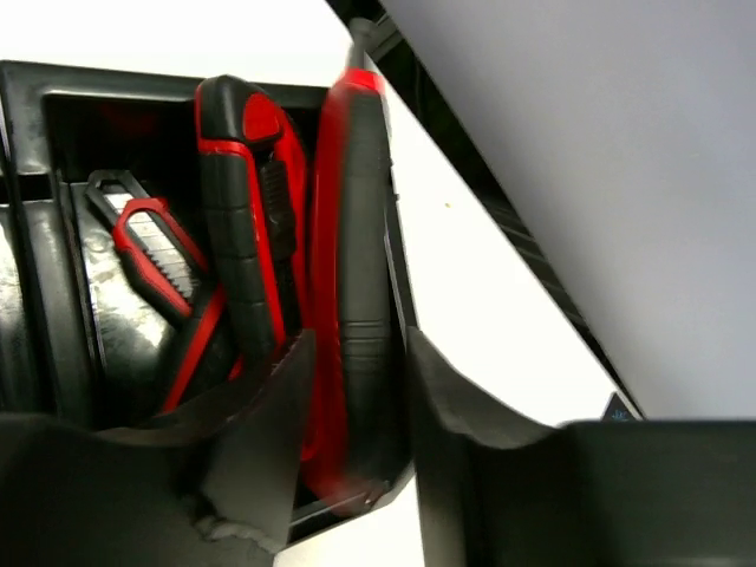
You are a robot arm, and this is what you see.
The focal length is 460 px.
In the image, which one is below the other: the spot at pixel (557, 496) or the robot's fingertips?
The spot at pixel (557, 496).
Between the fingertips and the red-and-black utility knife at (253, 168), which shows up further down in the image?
The fingertips.
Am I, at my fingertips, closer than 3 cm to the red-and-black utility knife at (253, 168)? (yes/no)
No.
